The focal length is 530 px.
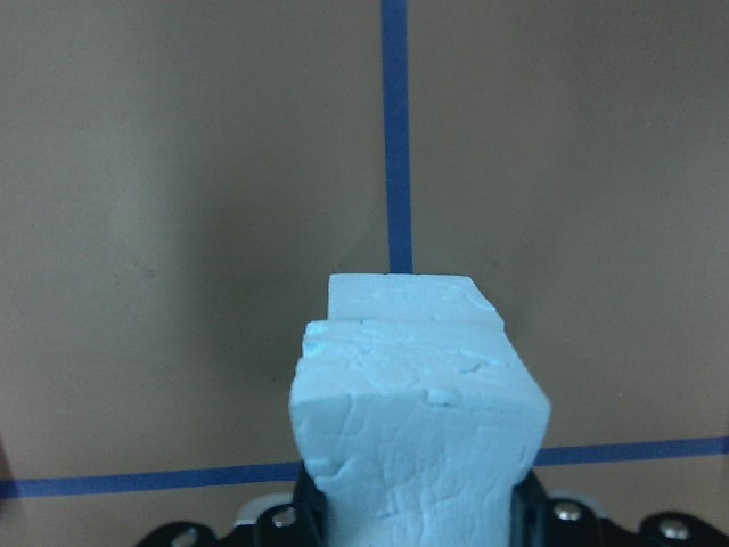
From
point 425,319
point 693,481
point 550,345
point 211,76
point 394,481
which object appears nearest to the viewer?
point 394,481

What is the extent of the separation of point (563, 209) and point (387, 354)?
124 millimetres

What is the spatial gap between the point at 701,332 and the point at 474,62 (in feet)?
0.527

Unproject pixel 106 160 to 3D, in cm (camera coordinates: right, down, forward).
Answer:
(-10.7, -4.7, 21.6)

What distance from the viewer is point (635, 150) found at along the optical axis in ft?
0.721

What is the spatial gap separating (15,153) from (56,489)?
16.0 centimetres

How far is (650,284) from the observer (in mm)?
236

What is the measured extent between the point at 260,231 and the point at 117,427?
0.118 metres

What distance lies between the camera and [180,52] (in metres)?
0.205

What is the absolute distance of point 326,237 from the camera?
226 millimetres

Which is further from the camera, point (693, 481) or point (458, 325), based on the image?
point (693, 481)

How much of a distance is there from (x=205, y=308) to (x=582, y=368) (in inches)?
6.88

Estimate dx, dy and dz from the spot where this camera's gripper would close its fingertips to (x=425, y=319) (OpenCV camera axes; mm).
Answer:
(7, -43, 16)

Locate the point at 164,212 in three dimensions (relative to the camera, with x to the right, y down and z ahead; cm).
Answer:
(-8.5, -2.7, 22.2)

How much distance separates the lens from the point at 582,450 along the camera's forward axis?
0.258m

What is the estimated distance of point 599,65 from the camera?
0.210 meters

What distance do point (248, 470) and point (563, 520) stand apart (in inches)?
3.02

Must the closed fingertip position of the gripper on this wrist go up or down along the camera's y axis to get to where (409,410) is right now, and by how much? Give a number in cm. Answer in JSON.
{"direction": "up", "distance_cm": 2.6}

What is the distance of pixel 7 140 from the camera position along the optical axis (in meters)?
0.212

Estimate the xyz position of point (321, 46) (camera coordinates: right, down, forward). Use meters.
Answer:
(-0.018, -0.089, 0.206)

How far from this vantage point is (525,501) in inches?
4.80

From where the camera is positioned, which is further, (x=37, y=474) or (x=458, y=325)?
(x=37, y=474)

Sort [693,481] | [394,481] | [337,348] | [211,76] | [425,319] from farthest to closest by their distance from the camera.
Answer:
[693,481]
[211,76]
[425,319]
[337,348]
[394,481]

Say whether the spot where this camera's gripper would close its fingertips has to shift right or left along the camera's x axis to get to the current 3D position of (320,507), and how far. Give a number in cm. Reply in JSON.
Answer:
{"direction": "left", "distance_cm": 2.3}

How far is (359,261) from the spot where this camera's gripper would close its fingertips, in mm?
95

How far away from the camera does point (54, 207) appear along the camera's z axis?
0.220m

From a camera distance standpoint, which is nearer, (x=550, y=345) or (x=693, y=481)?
(x=550, y=345)
